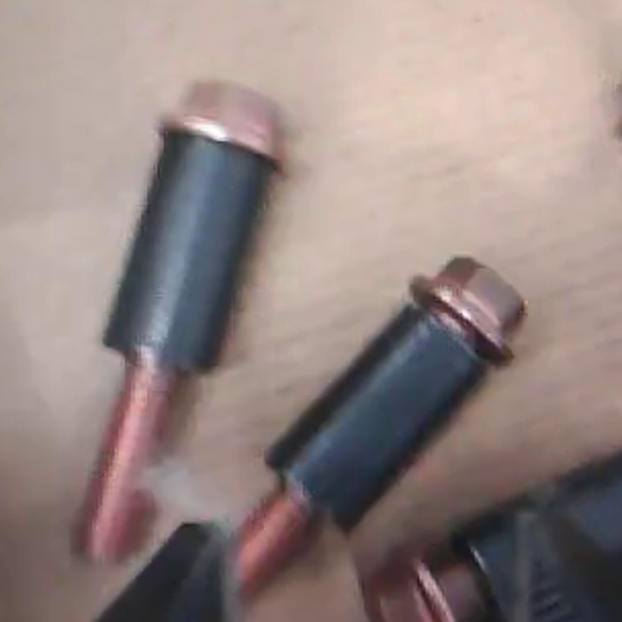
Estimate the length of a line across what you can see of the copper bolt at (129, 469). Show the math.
Real span: about 2.9 cm
Endpoints: (102, 562), (160, 366)
Span in pixels = sqrt((160 - 102)^2 + (562 - 366)^2) = 204 px
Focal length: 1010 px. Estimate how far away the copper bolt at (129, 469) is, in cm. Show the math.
Depth = focal length * real span / span in pixels = 1010 * 2.9 / 204 = 14.4 cm
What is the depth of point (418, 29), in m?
0.17
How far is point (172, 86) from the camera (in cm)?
16.1
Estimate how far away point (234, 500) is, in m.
0.15
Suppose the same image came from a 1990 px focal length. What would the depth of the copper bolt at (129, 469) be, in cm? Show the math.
Depth = focal length * real span / span in pixels = 1990 * 2.9 / 204 = 28.3 cm
